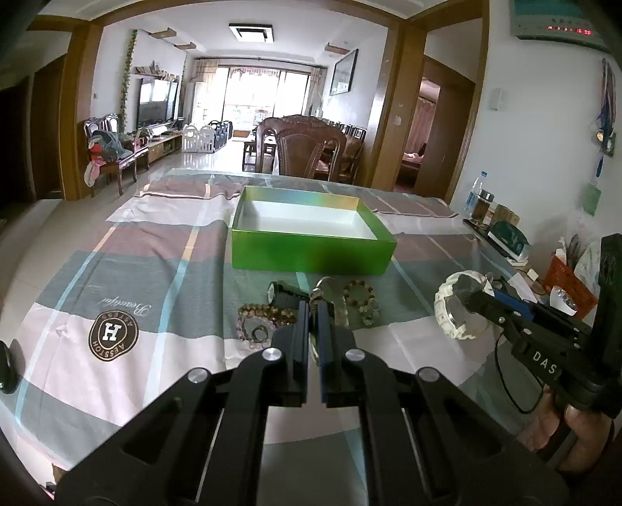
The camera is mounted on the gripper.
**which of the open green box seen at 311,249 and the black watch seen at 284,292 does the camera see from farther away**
It would be the open green box.

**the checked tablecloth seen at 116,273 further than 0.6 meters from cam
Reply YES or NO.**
NO

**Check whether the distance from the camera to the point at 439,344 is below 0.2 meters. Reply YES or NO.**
NO

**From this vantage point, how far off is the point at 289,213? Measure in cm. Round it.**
Looks like 54 centimeters.

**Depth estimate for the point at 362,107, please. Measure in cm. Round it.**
Close to 280 centimeters.

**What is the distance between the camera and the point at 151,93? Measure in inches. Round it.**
About 116 inches from the camera.

